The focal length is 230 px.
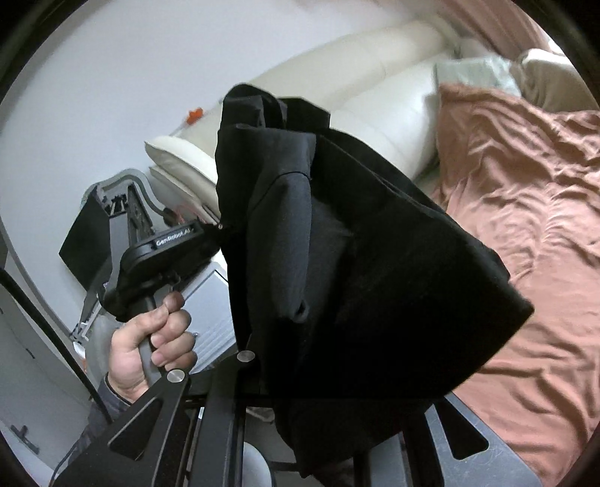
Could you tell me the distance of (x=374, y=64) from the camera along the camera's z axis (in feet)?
2.752

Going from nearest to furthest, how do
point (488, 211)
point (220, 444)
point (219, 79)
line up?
point (220, 444) < point (488, 211) < point (219, 79)

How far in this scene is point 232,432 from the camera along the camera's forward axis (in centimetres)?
4.6

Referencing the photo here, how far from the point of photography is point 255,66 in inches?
29.58

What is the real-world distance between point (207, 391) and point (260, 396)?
19 mm

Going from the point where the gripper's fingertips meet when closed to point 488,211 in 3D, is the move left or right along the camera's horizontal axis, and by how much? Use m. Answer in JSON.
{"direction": "right", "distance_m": 0.447}

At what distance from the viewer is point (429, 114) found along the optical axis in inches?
24.17

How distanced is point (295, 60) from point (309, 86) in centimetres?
19.8

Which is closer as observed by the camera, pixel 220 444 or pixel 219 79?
pixel 220 444

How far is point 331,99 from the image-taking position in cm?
78.0

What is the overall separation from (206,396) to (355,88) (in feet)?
3.664

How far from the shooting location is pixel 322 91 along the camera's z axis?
0.769 metres

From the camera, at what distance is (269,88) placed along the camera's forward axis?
72.9 centimetres

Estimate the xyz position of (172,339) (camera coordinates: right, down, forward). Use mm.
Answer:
(-97, 69, 154)

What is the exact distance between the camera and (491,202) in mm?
390

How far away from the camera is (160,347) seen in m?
0.146

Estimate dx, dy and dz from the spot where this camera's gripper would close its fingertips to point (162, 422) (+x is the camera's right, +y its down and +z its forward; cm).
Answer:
(-3.9, 1.3, -8.5)

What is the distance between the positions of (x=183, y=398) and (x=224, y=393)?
1.5cm

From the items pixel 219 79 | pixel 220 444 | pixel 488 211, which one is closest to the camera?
pixel 220 444

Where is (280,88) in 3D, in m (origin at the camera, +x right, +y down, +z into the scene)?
(-0.057, -0.634, 0.734)

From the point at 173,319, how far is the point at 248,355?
10.7 centimetres

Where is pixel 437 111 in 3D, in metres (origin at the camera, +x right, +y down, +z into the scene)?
(0.514, -0.510, 0.606)

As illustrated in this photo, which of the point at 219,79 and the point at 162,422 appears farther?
the point at 219,79

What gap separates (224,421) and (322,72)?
1.098 m

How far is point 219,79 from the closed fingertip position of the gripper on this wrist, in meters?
1.000

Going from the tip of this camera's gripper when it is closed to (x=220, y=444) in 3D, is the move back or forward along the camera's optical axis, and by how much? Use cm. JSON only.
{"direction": "back", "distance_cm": 8.8}

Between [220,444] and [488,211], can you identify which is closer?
[220,444]
